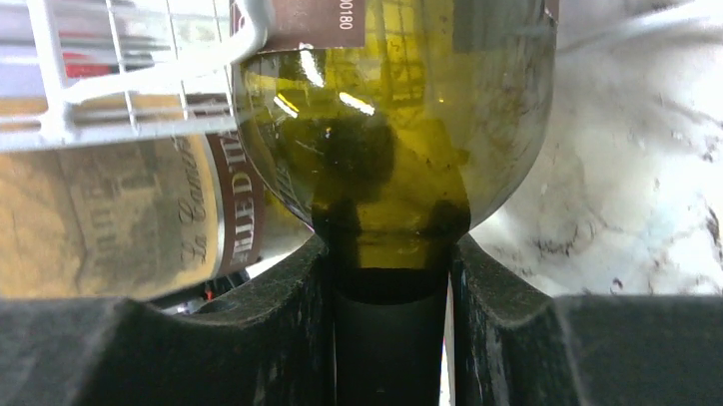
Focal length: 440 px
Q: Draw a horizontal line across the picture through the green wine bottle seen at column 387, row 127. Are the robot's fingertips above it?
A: No.
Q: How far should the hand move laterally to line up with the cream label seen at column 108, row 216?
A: Left by 8.1 cm.
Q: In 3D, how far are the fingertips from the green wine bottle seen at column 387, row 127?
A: Approx. 7.1 cm.
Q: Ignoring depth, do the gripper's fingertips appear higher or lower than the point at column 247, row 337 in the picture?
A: Higher.
